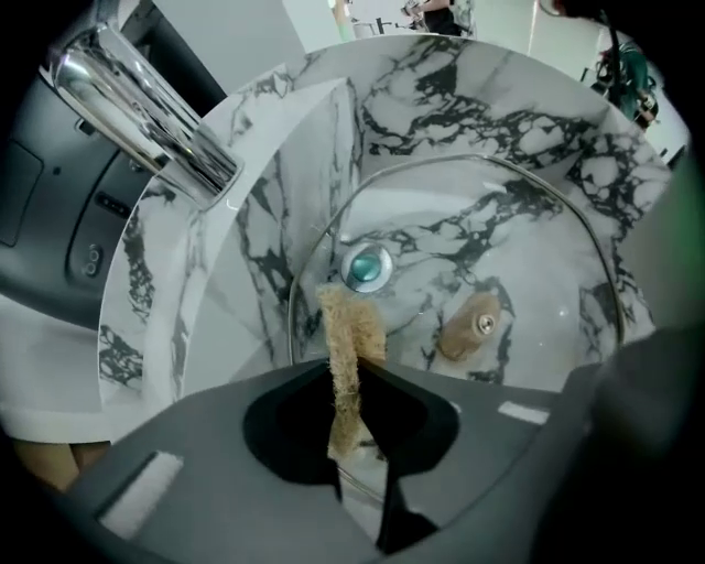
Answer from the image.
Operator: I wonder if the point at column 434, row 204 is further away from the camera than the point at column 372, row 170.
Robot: Nope
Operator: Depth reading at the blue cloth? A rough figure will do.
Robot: I don't see any blue cloth in this image.
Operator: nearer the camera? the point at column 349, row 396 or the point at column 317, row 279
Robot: The point at column 349, row 396 is the nearer one.
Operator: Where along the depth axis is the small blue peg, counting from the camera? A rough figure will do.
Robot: I don't see any small blue peg in this image.
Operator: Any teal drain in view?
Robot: Yep
